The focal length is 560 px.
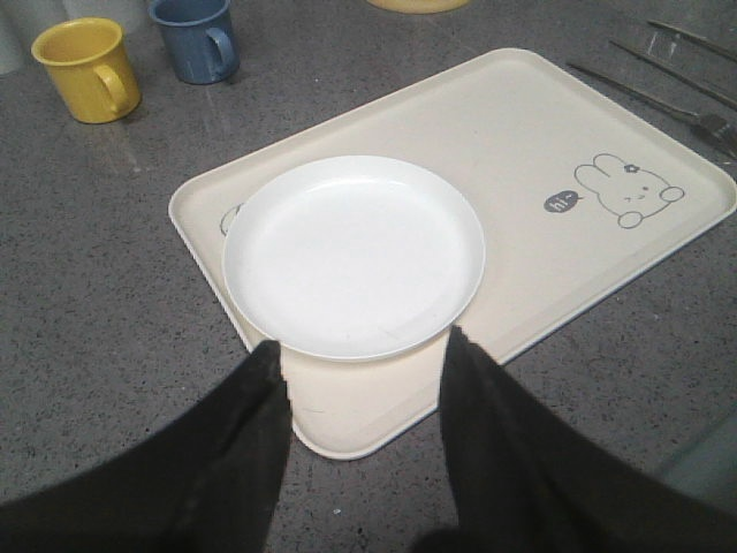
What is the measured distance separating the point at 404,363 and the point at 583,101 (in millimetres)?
315

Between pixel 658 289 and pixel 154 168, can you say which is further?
pixel 154 168

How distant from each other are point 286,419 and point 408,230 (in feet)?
1.04

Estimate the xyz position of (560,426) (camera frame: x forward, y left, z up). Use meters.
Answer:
(0.084, -0.028, -0.026)

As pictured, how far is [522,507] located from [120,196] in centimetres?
45.8

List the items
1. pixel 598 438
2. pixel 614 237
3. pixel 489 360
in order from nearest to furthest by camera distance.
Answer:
pixel 489 360 → pixel 598 438 → pixel 614 237

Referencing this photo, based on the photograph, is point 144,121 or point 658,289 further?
point 144,121

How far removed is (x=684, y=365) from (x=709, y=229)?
0.12 meters

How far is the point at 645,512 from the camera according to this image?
64mm

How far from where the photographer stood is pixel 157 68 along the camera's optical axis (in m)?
0.59

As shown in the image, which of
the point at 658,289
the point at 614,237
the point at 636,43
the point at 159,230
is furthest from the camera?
the point at 636,43

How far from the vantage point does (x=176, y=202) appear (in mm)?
444

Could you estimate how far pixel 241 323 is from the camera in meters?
0.37

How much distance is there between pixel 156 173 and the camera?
48.4 centimetres

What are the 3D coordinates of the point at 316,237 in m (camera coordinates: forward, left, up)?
(0.423, 0.040, 0.010)

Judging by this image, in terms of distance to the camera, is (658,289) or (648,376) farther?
(658,289)

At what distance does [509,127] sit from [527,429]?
451mm

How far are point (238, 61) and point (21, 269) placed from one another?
0.28 meters

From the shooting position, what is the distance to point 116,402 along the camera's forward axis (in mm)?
349

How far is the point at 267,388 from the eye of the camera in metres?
0.10

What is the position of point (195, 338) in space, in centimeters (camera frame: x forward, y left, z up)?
(37.6, 11.6, -5.8)

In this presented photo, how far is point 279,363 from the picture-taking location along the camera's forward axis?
11.3 cm

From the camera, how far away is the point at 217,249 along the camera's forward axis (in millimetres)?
423
